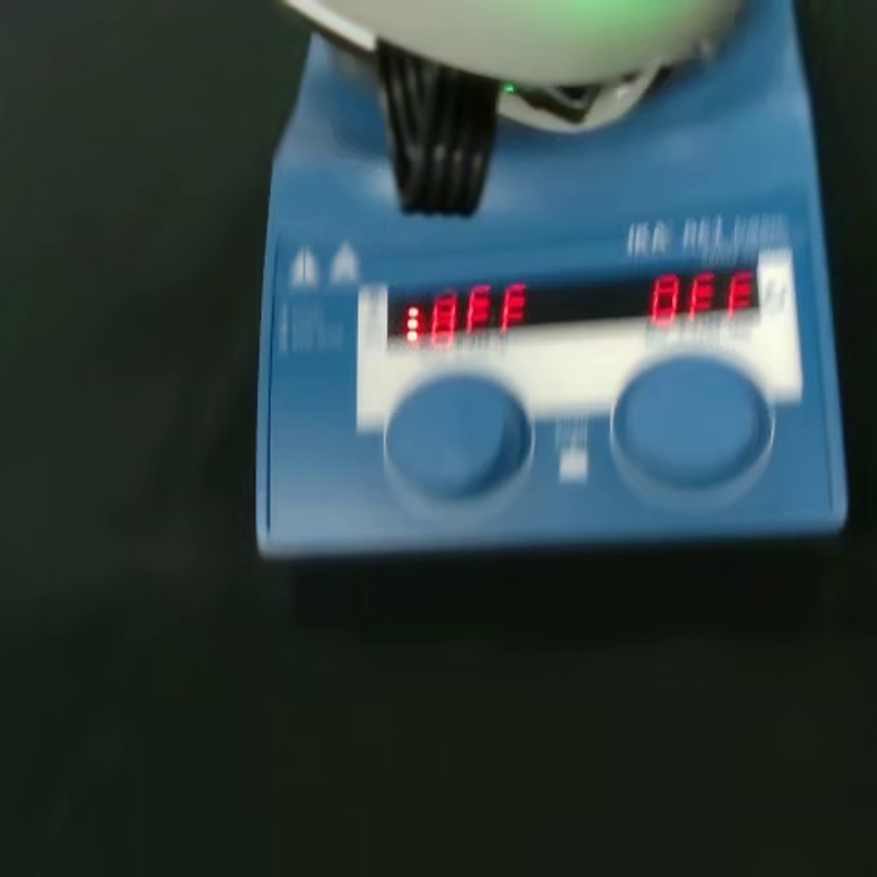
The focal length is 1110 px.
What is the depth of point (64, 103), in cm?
46.1
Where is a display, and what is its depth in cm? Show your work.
Location: (446, 318)
Endpoints: (390, 322), (756, 288)
Span in the image = √((756 − 390)² + (322 − 288)²) = 368 px
Real span ≈ 10.1 cm
Distance from the camera = focal length × real span / span in the image = 1110 × 10.1 / 368 = 30.5 cm
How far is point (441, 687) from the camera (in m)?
0.296
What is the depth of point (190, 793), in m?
0.292
